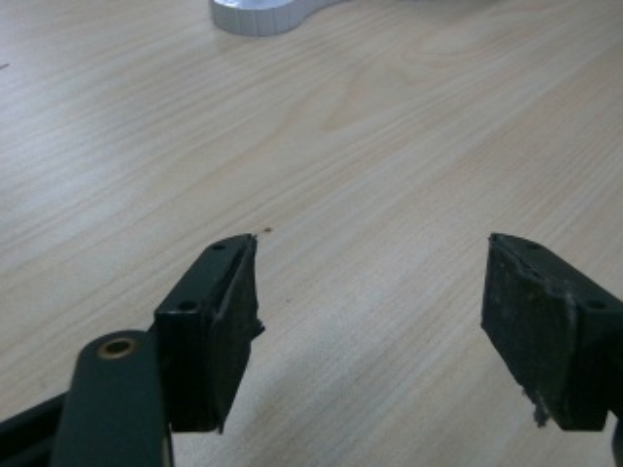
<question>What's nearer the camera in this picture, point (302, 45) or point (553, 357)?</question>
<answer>Point (553, 357).</answer>
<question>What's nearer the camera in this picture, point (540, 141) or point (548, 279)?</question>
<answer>Point (548, 279).</answer>
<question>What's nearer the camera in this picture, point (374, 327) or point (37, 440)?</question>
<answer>Point (37, 440).</answer>
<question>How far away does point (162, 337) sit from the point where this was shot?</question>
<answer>70 mm.</answer>
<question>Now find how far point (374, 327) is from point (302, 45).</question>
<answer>175 mm.</answer>
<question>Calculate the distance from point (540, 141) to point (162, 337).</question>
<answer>182 mm.</answer>
